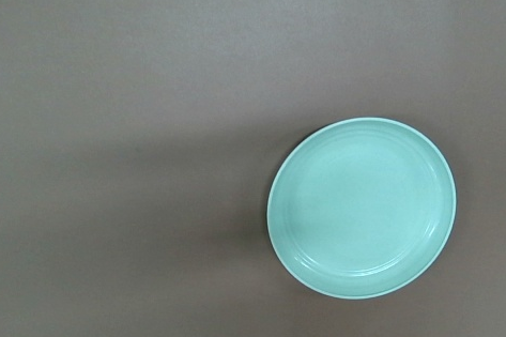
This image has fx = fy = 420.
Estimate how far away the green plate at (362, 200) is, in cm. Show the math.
Actual span ≈ 19.6 cm
Edges: (267, 208), (455, 208)
Span in pixels = 455 − 267 = 188 px
Depth = focal length × actual span / span in pixels = 420 × 19.6 / 188 = 43.8 cm
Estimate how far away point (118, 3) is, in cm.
37.0
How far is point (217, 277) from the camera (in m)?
0.46
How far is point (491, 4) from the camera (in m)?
0.40
